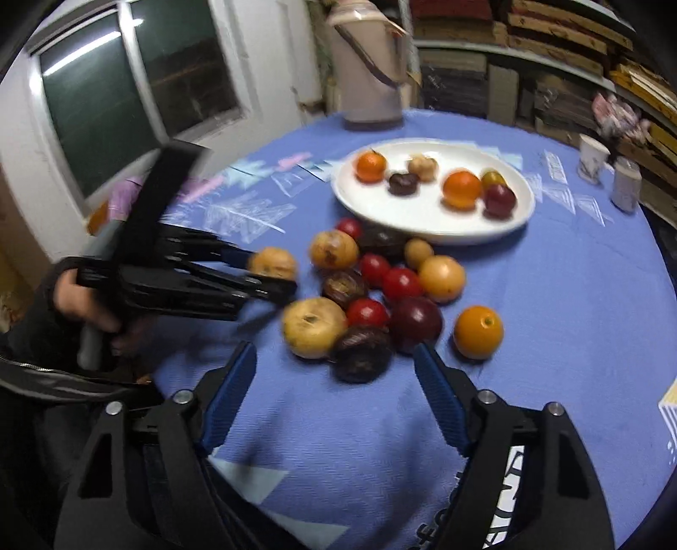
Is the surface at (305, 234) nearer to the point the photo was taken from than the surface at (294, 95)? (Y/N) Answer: Y
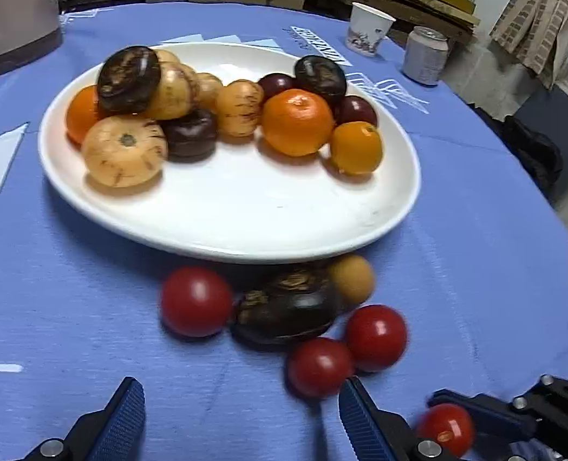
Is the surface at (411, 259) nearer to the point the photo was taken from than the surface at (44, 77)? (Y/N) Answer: Y
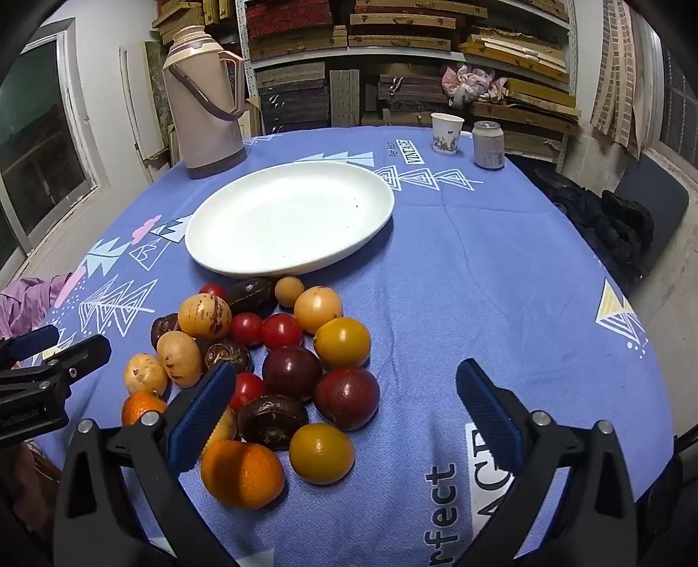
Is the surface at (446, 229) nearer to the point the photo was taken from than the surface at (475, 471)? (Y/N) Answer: N
